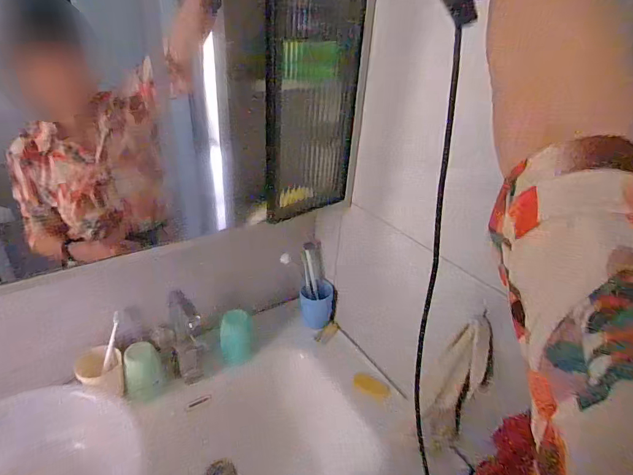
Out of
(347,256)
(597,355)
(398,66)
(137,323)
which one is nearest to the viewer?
(597,355)

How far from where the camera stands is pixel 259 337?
0.780 meters

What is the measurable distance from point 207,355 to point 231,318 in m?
0.085

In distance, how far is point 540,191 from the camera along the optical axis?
208mm

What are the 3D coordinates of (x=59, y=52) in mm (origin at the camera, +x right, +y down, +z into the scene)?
(-614, -442, 849)

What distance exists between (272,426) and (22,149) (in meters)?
0.792

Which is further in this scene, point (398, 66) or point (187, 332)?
point (187, 332)

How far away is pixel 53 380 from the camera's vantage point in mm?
599

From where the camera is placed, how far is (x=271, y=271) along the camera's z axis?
31.30 inches

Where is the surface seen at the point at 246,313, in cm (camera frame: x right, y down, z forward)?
(-14.6, 15.8, 76.9)

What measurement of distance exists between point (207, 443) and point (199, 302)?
0.267 meters

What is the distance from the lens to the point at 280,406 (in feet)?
2.499

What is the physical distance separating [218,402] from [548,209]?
693 mm

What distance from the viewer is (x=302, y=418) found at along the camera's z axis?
764mm

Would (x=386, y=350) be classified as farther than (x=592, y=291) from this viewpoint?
Yes

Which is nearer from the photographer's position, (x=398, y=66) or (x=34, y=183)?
(x=398, y=66)

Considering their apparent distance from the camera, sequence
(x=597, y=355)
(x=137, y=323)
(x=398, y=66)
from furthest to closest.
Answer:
(x=137, y=323), (x=398, y=66), (x=597, y=355)

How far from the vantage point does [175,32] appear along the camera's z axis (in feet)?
2.420

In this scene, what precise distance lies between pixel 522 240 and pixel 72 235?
94.3 cm

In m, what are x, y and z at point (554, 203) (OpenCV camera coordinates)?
(0.122, -0.017, 0.202)

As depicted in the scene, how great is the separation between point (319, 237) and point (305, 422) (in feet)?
1.256

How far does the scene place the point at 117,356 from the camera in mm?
646

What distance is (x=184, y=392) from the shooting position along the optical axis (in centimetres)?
69.9
